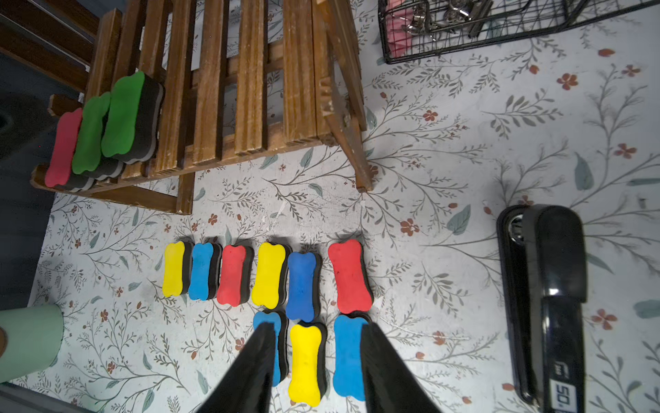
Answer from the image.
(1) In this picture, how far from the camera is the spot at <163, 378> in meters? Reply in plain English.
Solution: The distance between the camera and the spot at <163, 378> comes out to 0.334 meters.
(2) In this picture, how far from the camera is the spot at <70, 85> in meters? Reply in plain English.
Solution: The distance between the camera and the spot at <70, 85> comes out to 0.259 meters.
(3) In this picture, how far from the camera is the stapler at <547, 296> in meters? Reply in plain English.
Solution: The distance between the camera and the stapler at <547, 296> comes out to 0.170 meters.
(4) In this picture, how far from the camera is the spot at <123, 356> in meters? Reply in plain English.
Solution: The distance between the camera and the spot at <123, 356> comes out to 0.366 meters.
